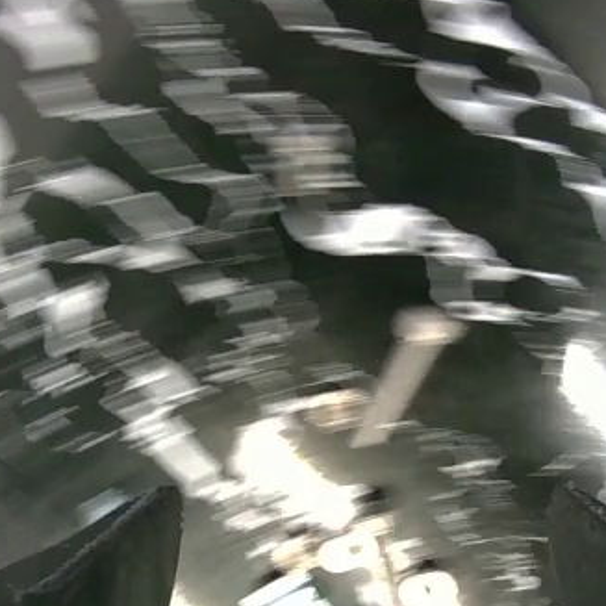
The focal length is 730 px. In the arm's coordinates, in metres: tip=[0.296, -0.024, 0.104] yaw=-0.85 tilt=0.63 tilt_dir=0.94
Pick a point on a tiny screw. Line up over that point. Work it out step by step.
Tiny screw: at (399, 373)
Going straight down, the gripper lands at: (408, 400)
Offset right in the picture ≈ -0.003 m
Offset up in the picture ≈ 0.010 m
Picture right, in the arm's axes = (cos(yaw), sin(yaw)) = (cos(-0.85), sin(-0.85)) = (0.660, -0.751)
Picture up, in the arm's axes = (-sin(yaw), cos(yaw)) = (0.751, 0.660)
Move = offset right × picture right + offset up × picture up = -0.003 × (0.660, -0.751) + 0.010 × (0.751, 0.660) = (0.006, 0.009) m
New position = tip + move = (0.296, -0.024) + (0.006, 0.009) = (0.302, -0.015) m
Distance to move = √(0.006² + 0.009²) = 0.011 m
Lined up before moving (within 0.02 m)? 0.011 < 0.02, so yes
